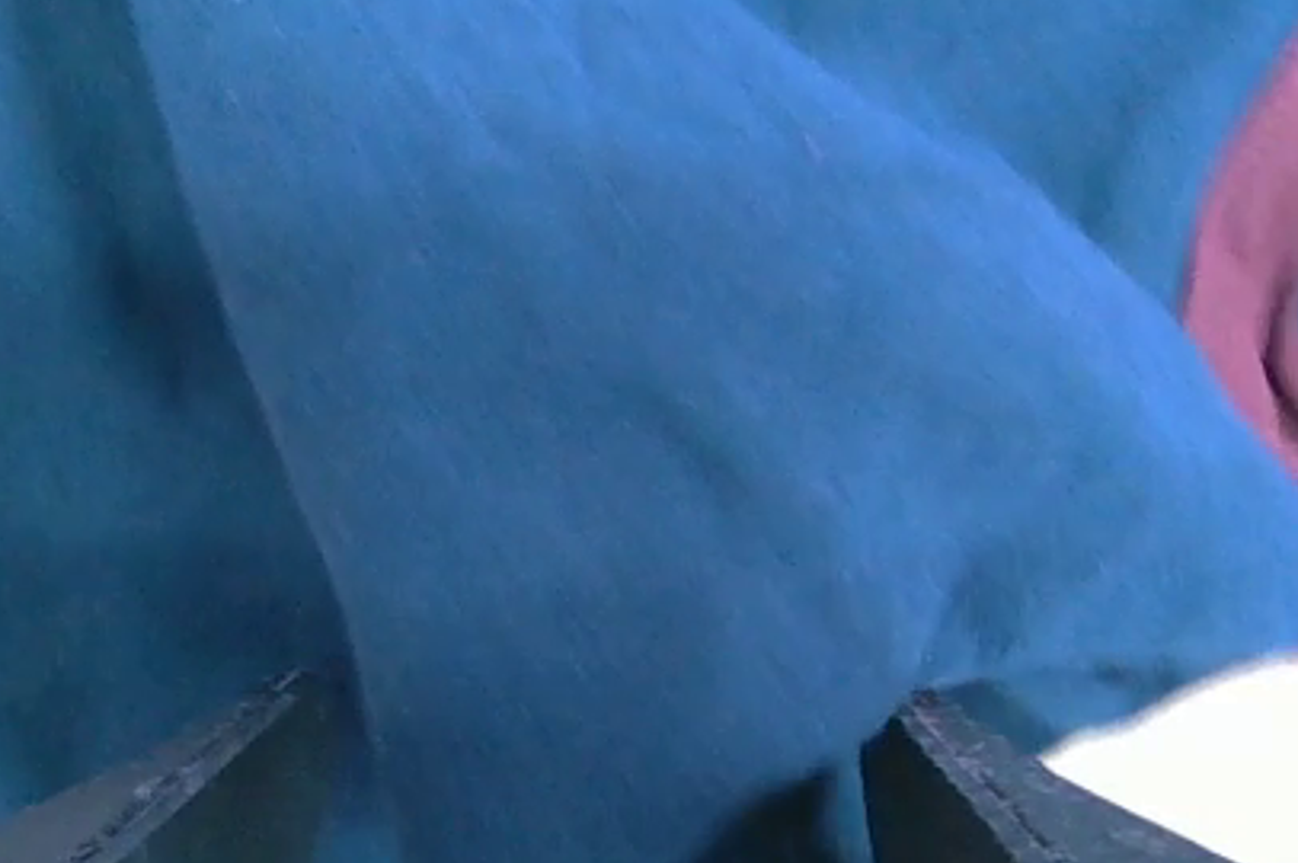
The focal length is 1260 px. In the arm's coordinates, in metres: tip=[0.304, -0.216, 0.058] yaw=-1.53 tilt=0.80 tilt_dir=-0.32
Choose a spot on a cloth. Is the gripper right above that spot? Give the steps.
Cloth: pixel (644, 279)
Spot straight below the gripper: (592, 703)
Error right in the image ≈ -0.002 m
Error up in the image ≈ 0.047 m
Image right, in the arm's axes = (cos(yaw), sin(yaw)) = (cos(-1.53), sin(-1.53)) = (0.041, -0.999)
Image up, in the arm's axes = (-sin(yaw), cos(yaw)) = (0.999, 0.041)
Move = error right × image right + error up × image up = -0.002 × (0.041, -0.999) + 0.047 × (0.999, 0.041) = (0.047, 0.004) m
Goal = tip + move = (0.304, -0.216) + (0.047, 0.004) = (0.351, -0.212) m
Distance to move = √(0.047² + 0.004²) = 0.047 m
Lined up (within 0.02 m)? 0.047 ≥ 0.02, so no
